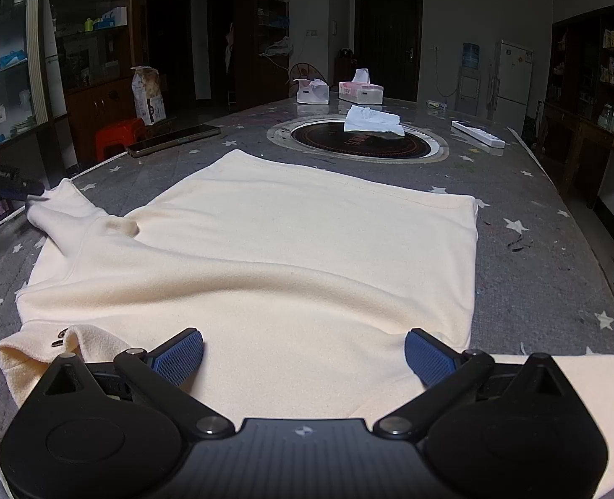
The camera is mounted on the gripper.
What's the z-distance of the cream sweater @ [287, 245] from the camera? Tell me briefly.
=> Depth: 8.6 inches.
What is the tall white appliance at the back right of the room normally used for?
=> Keeping food cold
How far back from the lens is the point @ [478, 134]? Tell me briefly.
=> Looks like 21.8 inches.
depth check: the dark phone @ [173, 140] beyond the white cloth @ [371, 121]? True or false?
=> false
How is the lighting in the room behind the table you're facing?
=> Fairly dim, with dark areas
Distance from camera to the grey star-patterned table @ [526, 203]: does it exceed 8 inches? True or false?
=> true
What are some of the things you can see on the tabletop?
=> Cream cloth, dark phone, tissue packs, white object
